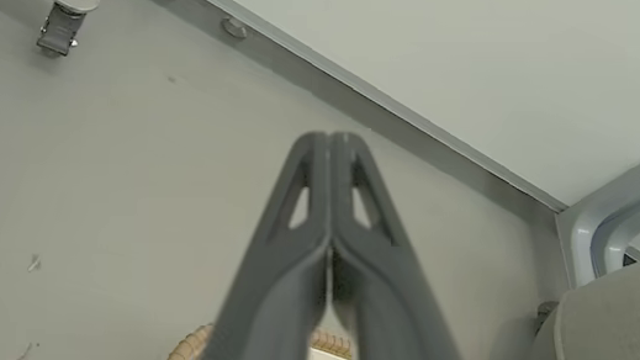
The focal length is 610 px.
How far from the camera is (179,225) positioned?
0.62 m

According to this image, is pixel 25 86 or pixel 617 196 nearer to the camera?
pixel 25 86

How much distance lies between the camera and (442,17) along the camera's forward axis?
0.70 meters

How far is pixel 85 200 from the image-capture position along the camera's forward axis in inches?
22.45

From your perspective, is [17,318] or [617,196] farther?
[617,196]

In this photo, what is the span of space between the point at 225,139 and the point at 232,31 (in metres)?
0.18

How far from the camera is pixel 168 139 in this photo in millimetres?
658

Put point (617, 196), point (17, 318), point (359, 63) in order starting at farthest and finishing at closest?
1. point (617, 196)
2. point (359, 63)
3. point (17, 318)

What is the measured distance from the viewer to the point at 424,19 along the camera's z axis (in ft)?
2.31

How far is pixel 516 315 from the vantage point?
839 mm

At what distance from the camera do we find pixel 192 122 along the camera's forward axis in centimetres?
69.1

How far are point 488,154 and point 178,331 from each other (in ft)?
1.66

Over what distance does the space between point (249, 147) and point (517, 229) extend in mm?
465

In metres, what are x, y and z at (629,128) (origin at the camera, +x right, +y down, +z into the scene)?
(0.411, -0.068, 0.795)

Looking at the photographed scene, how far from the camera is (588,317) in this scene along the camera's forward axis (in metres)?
0.66

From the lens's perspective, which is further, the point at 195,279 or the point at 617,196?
the point at 617,196

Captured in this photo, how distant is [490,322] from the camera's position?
802 millimetres

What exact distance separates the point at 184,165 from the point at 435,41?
335 millimetres

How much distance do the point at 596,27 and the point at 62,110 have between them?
1.963 ft

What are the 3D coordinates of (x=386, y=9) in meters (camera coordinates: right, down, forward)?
(0.080, -0.202, 0.699)

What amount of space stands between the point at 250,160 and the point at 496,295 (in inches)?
15.24

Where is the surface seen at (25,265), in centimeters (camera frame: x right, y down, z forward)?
(-24.8, 7.2, 51.2)

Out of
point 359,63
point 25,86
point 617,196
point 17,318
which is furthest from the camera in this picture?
point 617,196
